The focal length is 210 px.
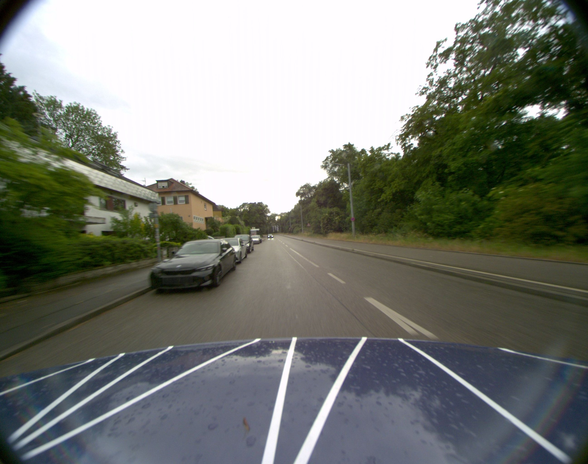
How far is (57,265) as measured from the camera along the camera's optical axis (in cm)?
606

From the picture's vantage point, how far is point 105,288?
6.77 m

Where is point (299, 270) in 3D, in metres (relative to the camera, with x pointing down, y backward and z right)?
(1.59, -9.17, 0.18)

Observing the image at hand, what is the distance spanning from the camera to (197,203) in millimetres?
33937

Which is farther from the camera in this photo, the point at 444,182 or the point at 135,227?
the point at 444,182

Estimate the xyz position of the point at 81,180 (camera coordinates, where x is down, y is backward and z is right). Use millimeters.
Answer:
(-1777, -6877, -7108)

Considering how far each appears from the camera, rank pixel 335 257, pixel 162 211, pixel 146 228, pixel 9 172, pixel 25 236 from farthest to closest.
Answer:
pixel 162 211
pixel 146 228
pixel 335 257
pixel 25 236
pixel 9 172

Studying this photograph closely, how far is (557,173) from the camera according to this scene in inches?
301

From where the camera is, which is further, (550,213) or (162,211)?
(162,211)

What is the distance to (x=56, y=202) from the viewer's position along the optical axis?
745cm

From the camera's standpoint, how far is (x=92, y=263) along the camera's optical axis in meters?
7.54

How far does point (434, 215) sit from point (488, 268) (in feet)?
24.1

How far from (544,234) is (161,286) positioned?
42.3ft

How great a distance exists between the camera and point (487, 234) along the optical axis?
11086mm

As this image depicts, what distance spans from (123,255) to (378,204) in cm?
2279

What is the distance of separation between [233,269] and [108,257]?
4.90 meters

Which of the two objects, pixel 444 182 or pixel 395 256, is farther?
pixel 444 182

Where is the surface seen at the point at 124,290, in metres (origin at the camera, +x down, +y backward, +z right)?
(1.71, -6.27, -5.17)

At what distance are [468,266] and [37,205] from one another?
15.0 meters

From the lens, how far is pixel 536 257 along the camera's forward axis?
714 centimetres

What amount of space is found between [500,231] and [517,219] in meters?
0.84

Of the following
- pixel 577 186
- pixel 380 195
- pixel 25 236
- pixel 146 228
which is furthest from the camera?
pixel 380 195

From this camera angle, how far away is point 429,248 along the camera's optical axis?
11.4 meters
